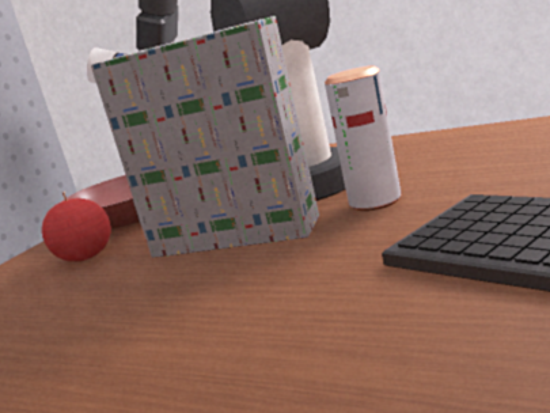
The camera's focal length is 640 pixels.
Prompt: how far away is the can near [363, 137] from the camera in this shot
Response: 62.1 cm.

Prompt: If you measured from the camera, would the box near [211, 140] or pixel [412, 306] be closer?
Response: Pixel [412, 306].

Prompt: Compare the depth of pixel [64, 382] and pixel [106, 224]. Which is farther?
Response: Pixel [106, 224].

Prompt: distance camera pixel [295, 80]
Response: 70.7 cm.

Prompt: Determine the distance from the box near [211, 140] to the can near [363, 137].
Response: 14.4 cm.

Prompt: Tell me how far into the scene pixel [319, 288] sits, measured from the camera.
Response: 49.9 cm.

